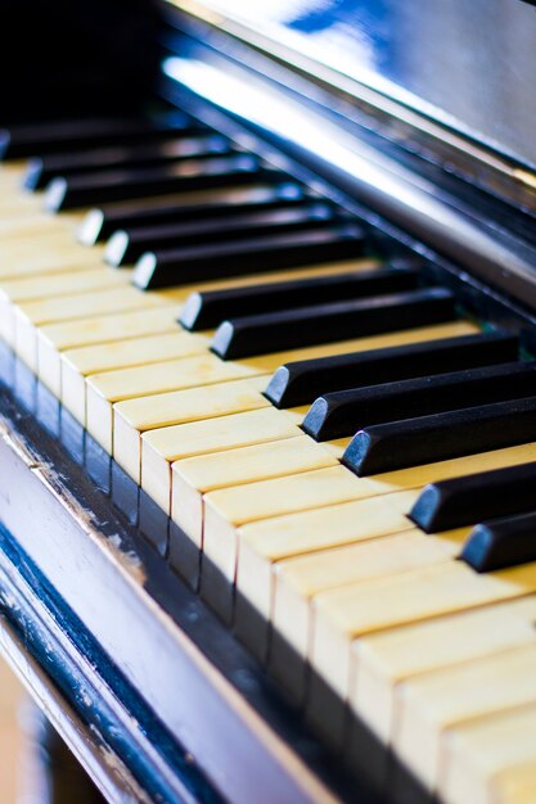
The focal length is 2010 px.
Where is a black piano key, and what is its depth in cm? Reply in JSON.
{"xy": [386, 365], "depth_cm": 54.7}
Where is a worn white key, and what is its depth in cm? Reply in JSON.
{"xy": [350, 572], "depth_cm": 45.5}
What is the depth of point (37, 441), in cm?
54.4
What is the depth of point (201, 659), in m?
0.451
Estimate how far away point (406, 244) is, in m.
0.618
